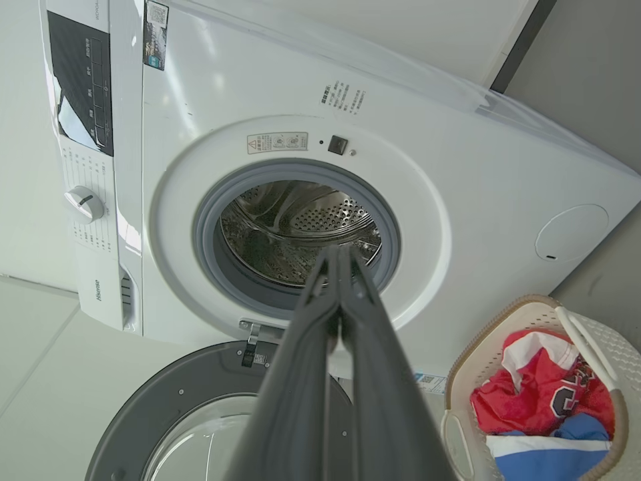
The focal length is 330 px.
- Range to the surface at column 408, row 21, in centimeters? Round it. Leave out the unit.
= 82
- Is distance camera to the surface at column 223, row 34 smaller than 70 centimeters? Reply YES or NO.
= YES
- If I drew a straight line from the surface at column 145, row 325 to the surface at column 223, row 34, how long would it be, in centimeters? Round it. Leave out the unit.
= 53
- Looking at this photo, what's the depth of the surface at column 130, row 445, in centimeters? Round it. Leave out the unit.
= 53
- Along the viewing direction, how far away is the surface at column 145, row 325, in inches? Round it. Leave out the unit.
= 25
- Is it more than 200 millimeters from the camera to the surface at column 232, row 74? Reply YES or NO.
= YES
